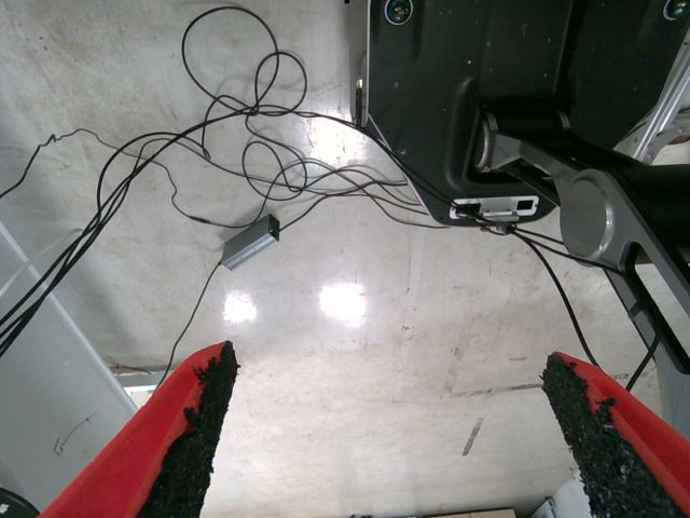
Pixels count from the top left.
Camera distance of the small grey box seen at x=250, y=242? Approx. 132.3 cm.
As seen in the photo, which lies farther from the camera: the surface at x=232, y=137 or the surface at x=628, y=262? The surface at x=232, y=137.
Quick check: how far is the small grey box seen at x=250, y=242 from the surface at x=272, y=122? Approx. 37.7 cm.
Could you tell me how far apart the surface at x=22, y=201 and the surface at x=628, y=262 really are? Approx. 153.8 cm.
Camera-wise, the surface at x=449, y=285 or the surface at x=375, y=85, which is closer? The surface at x=375, y=85.
